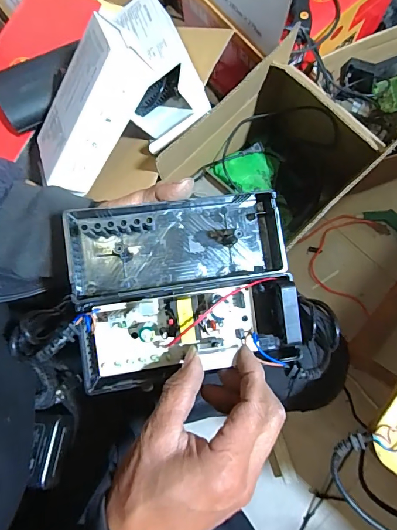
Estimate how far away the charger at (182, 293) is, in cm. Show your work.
Edges: (74, 307), (291, 275)
Physical span ≈ 18.7 cm
Span in pixels = √((291 − 74)² + (307 − 275)²) = 219 px
Focal length ≈ 370 px
Distance = focal length × physical span / span in pixels = 370 × 18.7 / 219 = 31.6 cm
